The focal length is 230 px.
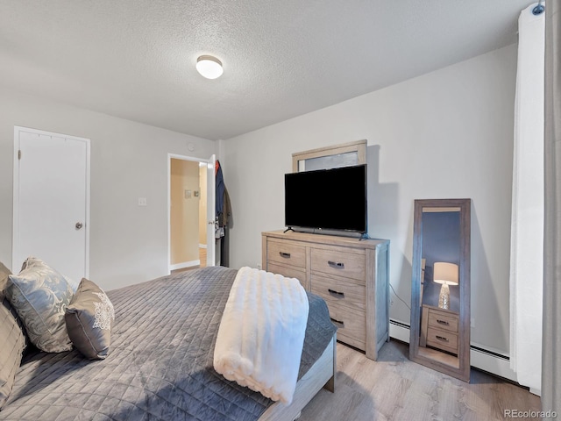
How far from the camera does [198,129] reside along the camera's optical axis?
3609 millimetres

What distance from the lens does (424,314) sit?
193cm

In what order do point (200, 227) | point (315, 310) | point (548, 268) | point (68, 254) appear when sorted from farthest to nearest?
point (200, 227)
point (68, 254)
point (315, 310)
point (548, 268)

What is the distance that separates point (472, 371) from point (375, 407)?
95cm

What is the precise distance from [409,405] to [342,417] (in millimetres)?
455

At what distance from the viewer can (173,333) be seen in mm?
1109

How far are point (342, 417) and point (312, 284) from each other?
1032mm

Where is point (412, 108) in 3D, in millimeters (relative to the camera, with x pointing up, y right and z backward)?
(948, 1225, -2162)

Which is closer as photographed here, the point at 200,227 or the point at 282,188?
the point at 282,188

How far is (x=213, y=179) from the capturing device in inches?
136

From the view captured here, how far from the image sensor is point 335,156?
264 centimetres

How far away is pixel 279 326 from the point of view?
3.41 feet

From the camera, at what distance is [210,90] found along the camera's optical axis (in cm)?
240

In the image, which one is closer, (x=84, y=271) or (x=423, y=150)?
(x=423, y=150)

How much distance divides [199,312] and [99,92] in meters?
2.57

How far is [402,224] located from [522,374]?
3.98 ft

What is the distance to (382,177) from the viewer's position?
2342 mm

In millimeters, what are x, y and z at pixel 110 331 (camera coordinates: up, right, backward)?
(-562, -785, -1078)

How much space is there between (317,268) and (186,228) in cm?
343

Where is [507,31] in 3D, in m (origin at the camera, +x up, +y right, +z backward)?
(1.22, 1.54, -1.58)

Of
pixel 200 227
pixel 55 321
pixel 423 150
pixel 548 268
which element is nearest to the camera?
pixel 548 268

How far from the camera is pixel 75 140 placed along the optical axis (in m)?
2.84

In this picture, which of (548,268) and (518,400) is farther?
(518,400)
